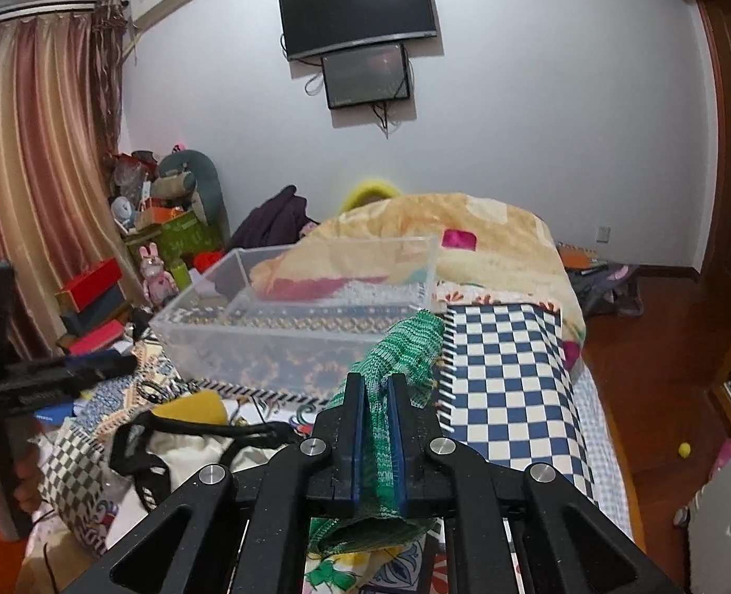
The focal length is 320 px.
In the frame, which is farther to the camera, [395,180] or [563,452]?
[395,180]

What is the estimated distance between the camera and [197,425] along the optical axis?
18.3 centimetres

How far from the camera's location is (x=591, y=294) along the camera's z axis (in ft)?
3.896

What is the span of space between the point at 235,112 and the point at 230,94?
12.2cm

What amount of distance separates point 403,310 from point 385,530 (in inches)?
10.63

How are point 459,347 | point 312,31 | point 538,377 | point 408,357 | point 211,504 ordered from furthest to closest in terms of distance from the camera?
point 312,31
point 459,347
point 538,377
point 408,357
point 211,504

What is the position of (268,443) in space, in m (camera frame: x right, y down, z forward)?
(-0.061, 0.090, 0.180)

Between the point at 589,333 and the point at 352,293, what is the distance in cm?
126.6

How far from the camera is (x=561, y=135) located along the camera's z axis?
4.058 ft

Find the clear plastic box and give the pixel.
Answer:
(287, 325)

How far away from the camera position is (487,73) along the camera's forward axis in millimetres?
1174

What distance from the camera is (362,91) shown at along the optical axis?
128.5 cm

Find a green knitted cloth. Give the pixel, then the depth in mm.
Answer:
(407,346), 137 mm

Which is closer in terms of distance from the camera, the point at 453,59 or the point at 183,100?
the point at 453,59

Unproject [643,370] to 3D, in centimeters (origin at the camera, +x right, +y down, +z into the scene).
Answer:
(110.2, 28.2, 90.5)

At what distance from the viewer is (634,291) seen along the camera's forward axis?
45.73 inches

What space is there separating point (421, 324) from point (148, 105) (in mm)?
2377

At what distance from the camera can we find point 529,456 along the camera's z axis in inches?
7.00

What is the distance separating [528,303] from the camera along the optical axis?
318 mm
